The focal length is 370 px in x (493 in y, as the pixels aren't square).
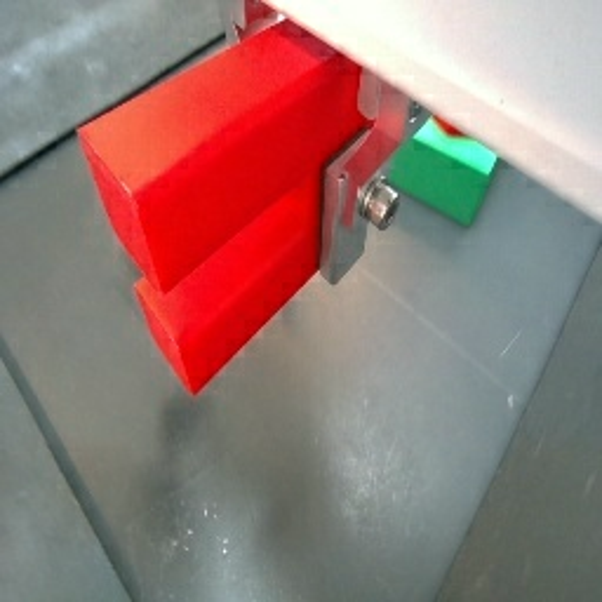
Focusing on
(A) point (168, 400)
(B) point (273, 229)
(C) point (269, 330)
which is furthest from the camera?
(C) point (269, 330)

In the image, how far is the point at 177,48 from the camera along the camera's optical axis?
488 millimetres

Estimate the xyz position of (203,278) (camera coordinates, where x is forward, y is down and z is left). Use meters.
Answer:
(0.103, -0.005, 0.025)

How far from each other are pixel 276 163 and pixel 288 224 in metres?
0.020

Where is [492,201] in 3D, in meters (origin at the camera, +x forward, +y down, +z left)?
(0.364, -0.075, -0.198)

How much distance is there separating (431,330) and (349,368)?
73 millimetres

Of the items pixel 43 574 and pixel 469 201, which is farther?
pixel 469 201

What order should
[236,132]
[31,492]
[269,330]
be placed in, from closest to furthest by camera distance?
1. [236,132]
2. [31,492]
3. [269,330]

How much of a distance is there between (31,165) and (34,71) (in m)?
0.079

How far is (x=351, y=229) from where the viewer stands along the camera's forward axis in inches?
4.77

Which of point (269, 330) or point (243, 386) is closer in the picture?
point (243, 386)

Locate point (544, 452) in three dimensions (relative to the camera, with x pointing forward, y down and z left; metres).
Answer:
(0.227, 0.071, -0.156)

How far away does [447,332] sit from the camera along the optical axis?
0.297 metres

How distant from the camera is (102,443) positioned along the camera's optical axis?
264mm

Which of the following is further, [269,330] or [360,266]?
[360,266]

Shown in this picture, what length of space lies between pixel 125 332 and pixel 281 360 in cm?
13.3

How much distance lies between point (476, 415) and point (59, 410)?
31.1 cm

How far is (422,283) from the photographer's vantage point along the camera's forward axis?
32.0 centimetres

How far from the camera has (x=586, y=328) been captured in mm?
272

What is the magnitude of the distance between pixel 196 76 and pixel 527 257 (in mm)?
335

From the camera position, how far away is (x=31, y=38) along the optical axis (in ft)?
1.342

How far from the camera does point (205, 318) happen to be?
10.0cm

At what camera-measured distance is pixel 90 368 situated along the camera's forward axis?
29.2 cm
